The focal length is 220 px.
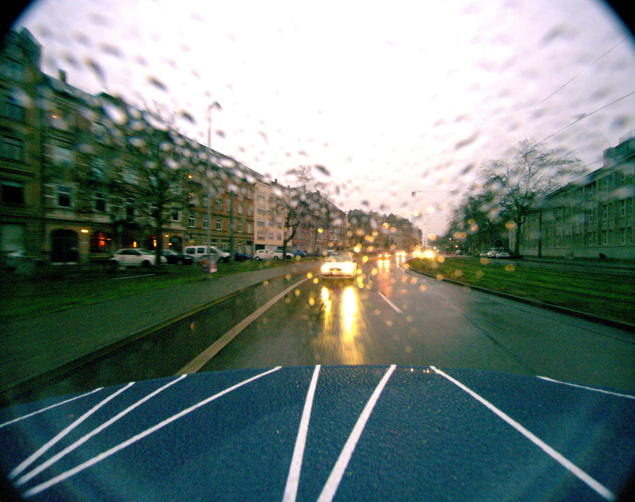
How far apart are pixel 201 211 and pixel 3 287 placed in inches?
1051

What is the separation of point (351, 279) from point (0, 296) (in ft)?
42.9

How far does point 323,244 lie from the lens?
234 feet

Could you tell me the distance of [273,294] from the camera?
349 inches

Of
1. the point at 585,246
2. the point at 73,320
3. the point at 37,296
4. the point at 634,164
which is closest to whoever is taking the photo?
the point at 73,320

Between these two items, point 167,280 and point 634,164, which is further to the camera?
point 634,164

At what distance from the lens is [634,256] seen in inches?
1006

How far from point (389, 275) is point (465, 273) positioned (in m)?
4.60

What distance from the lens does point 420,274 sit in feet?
47.0

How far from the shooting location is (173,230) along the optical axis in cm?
2997

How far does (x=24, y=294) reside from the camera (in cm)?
764

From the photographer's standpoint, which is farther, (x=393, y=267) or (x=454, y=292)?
(x=393, y=267)

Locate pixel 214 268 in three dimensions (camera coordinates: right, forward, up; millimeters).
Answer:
(-5260, 11214, -728)

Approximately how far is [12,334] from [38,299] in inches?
157

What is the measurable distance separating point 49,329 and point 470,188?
6286 centimetres

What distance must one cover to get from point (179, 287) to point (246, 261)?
48.0 ft

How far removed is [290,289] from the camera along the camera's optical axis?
32.6ft

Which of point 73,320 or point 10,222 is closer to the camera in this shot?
point 73,320

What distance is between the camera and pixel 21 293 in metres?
7.80

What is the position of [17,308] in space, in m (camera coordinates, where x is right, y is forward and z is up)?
(-8.01, 5.92, -1.47)

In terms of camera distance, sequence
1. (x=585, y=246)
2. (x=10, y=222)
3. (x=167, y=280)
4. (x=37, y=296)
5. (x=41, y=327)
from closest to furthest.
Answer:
(x=41, y=327) → (x=37, y=296) → (x=167, y=280) → (x=10, y=222) → (x=585, y=246)

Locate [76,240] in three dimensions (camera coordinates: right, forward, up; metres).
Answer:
(-23.79, 21.92, 1.32)

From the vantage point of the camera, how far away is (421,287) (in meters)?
9.66
